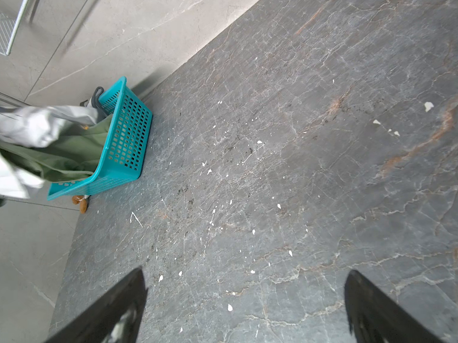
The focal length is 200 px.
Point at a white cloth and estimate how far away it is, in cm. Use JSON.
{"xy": [30, 127], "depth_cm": 44.9}
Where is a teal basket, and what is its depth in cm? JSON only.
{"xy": [118, 169], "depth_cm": 45.6}
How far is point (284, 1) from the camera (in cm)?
40.4
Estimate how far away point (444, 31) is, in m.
0.227
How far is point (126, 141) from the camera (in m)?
0.485
